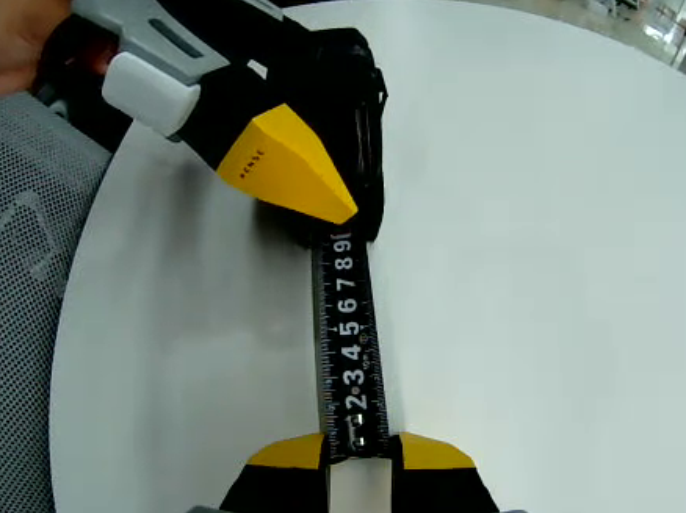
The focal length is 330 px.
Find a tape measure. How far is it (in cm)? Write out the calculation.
Position in the image: (350, 373)
Endpoints: (317, 350), (378, 343)
Apparent size = sqrt((378 - 317)**2 + (350 - 343)**2) = 61 px
True size ~ 2.2 cm
Depth = focal length * true size / apparent size = 330 * 2.2 / 61 = 11.9 cm
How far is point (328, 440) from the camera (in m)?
0.100
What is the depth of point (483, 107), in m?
0.199
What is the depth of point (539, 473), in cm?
11.0
